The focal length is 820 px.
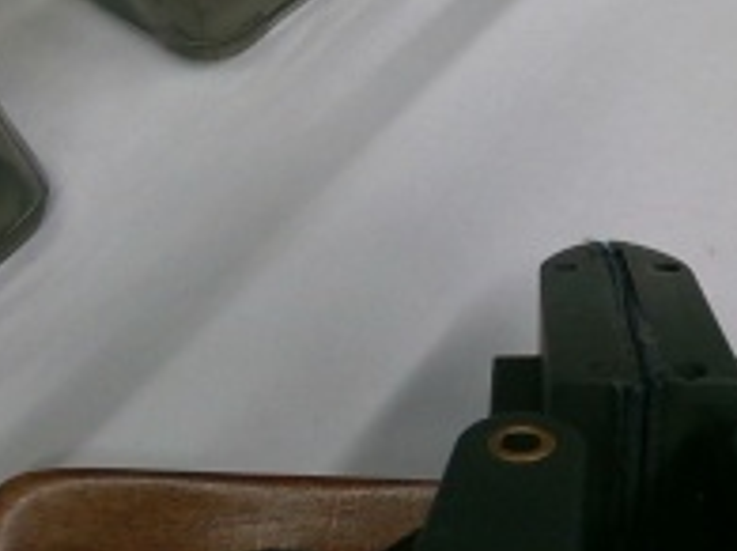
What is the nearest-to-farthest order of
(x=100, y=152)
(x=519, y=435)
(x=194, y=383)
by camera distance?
(x=519, y=435) < (x=194, y=383) < (x=100, y=152)

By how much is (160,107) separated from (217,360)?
0.05 m

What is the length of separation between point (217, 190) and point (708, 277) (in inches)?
3.22

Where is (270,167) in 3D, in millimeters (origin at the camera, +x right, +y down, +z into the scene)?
(-16, -18, 143)

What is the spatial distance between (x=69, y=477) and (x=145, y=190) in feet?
0.16

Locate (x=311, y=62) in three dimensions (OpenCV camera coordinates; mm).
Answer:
(-10, -39, 154)

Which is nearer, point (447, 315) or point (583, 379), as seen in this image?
point (583, 379)

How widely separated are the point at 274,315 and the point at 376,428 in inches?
0.95

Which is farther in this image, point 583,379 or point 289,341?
point 289,341

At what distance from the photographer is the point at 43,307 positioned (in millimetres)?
134

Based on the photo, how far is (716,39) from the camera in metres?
0.15

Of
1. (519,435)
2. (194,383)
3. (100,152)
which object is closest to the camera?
(519,435)

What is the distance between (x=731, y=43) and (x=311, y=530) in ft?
0.39

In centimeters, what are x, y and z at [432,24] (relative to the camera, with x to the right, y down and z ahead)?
(1.2, -4.8, 15.7)

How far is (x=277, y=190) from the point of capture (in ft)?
0.46

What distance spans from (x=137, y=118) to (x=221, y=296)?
0.04 m

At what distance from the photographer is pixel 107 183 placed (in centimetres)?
14.4

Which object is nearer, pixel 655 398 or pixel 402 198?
pixel 655 398

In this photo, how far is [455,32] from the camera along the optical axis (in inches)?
6.12

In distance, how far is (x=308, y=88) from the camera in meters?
0.15

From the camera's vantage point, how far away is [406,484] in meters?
0.11

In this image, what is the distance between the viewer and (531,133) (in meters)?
0.14

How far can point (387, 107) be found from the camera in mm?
148
